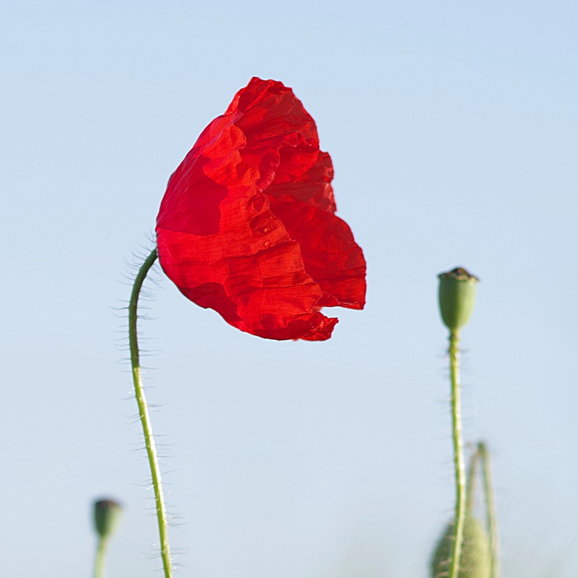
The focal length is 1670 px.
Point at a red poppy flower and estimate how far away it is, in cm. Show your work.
Location: (259, 221)
Endpoints: (234, 98), (287, 336)
Apparent size = sqrt((287 - 234)**2 + (336 - 98)**2) = 244 px
Actual size ~ 5.3 cm
Depth = focal length * actual size / apparent size = 1670 * 5.3 / 244 = 36.3 cm
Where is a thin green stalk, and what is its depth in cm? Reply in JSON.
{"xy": [454, 563], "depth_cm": 36.7}
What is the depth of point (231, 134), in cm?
35.8
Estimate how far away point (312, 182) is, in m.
0.384
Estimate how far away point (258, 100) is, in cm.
36.8
